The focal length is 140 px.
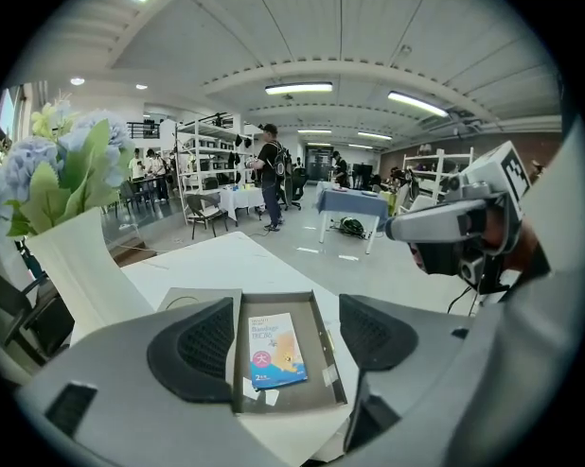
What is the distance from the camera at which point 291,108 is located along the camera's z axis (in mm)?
3247

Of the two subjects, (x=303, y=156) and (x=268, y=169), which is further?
(x=303, y=156)

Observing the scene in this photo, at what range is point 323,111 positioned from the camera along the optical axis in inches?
131.03

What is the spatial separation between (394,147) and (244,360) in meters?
6.926

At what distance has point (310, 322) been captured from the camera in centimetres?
27.4

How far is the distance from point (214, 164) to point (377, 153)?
5619mm

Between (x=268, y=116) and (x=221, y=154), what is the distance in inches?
89.59

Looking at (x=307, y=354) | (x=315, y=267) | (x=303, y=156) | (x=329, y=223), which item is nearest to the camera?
(x=307, y=354)

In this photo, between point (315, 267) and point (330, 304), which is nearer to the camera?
point (330, 304)

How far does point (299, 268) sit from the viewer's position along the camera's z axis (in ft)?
5.311

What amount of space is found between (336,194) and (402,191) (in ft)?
8.511

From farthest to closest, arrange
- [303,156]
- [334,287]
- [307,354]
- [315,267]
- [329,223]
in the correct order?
[303,156] > [329,223] > [315,267] > [334,287] > [307,354]

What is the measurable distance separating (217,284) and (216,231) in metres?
2.278

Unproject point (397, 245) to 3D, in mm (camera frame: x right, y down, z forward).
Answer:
(1826, 211, 2184)

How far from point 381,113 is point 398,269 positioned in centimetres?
413.0

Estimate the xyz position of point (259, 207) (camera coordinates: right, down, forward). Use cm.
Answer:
(-68.8, -55.2, 293.1)

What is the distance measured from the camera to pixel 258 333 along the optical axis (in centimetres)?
23.7

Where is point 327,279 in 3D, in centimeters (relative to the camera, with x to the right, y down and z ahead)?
(36.7, 48.8, 145.8)

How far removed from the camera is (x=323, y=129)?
448.8cm

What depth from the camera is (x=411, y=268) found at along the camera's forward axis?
5.312 feet

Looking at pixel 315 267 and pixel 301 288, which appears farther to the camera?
pixel 315 267

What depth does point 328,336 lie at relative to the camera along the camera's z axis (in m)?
0.227

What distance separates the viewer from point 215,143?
2446 mm
